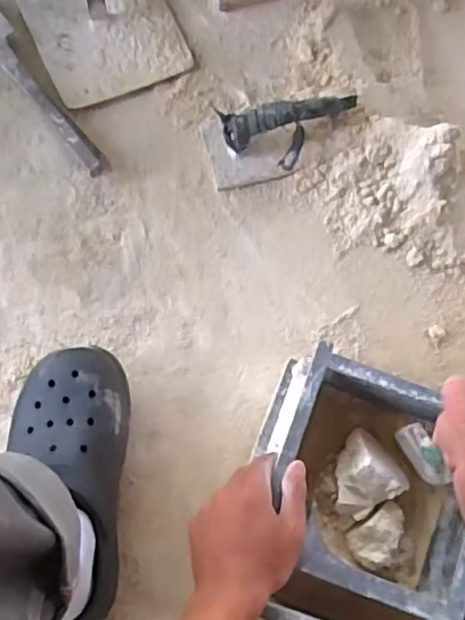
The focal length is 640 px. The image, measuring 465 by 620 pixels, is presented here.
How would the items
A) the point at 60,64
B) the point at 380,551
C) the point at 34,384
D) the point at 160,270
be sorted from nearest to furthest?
the point at 380,551 → the point at 34,384 → the point at 160,270 → the point at 60,64

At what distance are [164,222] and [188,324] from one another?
0.124 meters

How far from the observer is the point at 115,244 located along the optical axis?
732 mm

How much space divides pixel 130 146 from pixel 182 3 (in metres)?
0.202

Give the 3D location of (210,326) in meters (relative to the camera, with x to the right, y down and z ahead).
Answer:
(-0.025, 0.019, 0.707)

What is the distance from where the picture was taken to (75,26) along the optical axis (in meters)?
0.819

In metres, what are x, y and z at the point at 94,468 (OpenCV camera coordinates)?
(-0.127, 0.145, 0.568)

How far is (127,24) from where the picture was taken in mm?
819

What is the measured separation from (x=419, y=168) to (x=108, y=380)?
1.354 ft

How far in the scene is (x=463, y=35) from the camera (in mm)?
836

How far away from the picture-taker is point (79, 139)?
746 mm

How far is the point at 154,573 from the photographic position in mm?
620

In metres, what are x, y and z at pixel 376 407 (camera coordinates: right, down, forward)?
(0.138, 0.094, 0.606)

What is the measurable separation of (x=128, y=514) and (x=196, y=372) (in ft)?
0.546

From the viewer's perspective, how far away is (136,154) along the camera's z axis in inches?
30.44

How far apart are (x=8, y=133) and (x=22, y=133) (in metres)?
0.016

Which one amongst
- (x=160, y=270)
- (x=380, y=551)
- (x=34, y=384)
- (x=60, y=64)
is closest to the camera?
(x=380, y=551)

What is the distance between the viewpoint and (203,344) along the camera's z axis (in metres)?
0.699

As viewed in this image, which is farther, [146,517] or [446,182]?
[446,182]

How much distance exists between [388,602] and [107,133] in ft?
1.950

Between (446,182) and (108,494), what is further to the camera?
(446,182)

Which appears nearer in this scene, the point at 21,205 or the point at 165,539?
the point at 165,539

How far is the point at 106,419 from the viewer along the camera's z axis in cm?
59.7
